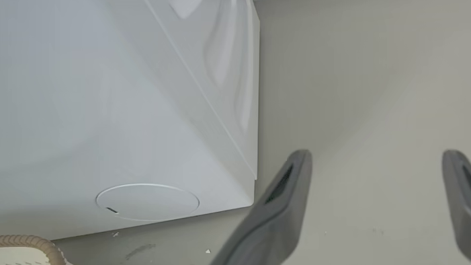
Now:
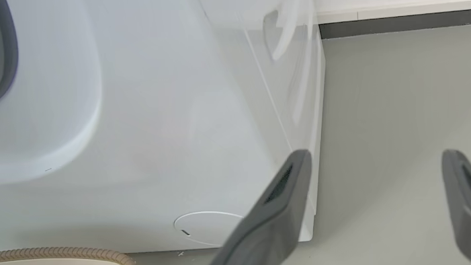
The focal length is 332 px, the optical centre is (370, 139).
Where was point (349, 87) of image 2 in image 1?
[286, 48]
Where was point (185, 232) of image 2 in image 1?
[111, 210]
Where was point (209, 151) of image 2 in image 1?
[113, 115]
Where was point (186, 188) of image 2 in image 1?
[98, 160]
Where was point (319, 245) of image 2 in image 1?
hidden
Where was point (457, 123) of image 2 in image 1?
[399, 78]
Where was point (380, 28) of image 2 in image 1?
out of view
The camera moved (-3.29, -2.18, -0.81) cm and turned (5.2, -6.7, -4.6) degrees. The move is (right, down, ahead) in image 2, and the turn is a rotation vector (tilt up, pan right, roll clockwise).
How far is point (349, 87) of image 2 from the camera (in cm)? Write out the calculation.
In image 1: (286, 48)
Lens distortion: small
Without the rotation = (286, 48) rotated by (-5.2, 6.7, 4.6) degrees = (334, 77)
Disparity in x = 334 - 349 = -15 px
Pixels from centre = 334 - 370 = -36 px
Depth = (focal length * move right - pixels from centre * move ahead) / disparity = (332 * (-3.29) - (-36) * (-0.81)) / (-15) = (-1092.28 - 29.16) / (-15) = -1121.44 / (-15) = 74.8 cm
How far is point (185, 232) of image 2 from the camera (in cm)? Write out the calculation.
In image 1: (111, 210)
Lens distortion: too large to triangulate
Depth ≈ 44.3 cm
